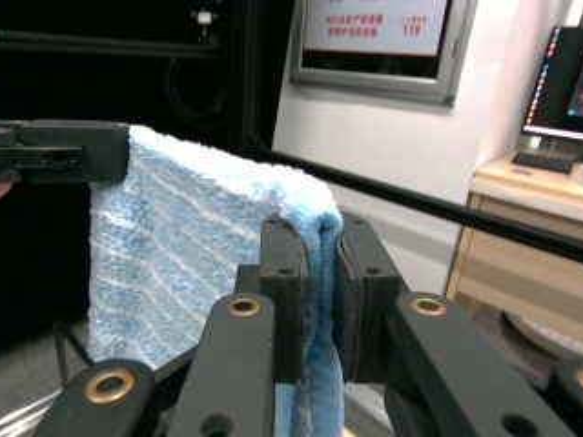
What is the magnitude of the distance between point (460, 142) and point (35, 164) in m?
1.219

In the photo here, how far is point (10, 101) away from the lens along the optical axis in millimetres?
979

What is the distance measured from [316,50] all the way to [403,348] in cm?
148.4

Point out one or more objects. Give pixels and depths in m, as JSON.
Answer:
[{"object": "framed sign", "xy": [376, 42], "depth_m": 1.263}]

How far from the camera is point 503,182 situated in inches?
45.14

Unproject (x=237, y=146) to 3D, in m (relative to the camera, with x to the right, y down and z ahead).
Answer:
(-0.187, -0.248, 1.362)

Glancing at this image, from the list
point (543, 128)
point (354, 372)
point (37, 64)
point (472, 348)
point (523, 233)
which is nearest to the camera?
point (472, 348)

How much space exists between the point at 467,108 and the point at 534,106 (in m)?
0.427

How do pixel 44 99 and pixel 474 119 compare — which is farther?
pixel 474 119

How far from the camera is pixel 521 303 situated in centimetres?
122.9

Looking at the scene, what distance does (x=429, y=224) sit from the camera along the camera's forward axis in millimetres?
1328

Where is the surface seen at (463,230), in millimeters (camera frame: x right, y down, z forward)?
(549, 38, 1284)

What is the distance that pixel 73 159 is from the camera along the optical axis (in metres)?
0.162

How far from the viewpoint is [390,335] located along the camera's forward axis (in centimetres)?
7.4

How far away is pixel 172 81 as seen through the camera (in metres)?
1.271

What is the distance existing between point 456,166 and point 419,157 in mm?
117

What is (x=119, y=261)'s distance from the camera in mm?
178

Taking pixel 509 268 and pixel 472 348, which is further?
pixel 509 268
